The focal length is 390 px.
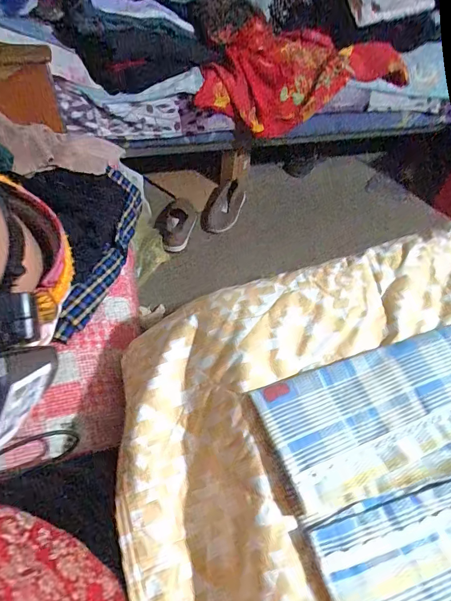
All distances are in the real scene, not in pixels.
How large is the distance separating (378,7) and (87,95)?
3.141ft

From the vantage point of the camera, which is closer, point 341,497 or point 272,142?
point 341,497

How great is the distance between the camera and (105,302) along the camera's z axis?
62.2cm

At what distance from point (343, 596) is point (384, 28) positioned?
4.725 ft

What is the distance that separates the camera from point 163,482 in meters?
0.399

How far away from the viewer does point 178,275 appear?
117.0cm

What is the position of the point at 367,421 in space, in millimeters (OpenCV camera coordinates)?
(146, 124, 400)

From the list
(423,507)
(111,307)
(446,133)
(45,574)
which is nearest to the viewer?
(45,574)

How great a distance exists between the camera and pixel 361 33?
125.5cm

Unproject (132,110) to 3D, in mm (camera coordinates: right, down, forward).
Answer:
(-252, -515, 1056)

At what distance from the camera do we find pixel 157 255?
1.190m

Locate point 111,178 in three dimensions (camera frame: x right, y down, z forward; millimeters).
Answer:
(-212, -227, 724)

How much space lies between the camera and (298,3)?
49.12 inches

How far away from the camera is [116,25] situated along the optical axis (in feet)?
3.099

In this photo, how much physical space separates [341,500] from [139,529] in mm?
192

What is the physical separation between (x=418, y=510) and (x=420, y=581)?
54 millimetres

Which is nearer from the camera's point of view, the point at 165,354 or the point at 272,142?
the point at 165,354

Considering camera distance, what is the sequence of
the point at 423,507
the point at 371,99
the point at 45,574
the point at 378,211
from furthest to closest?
the point at 378,211 > the point at 371,99 > the point at 423,507 > the point at 45,574

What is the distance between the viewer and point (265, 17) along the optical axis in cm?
123.2

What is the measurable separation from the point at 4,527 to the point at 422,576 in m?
0.348

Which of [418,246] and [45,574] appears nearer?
[45,574]

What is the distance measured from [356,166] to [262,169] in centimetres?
39.4

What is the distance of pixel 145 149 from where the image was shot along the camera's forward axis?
1.187m
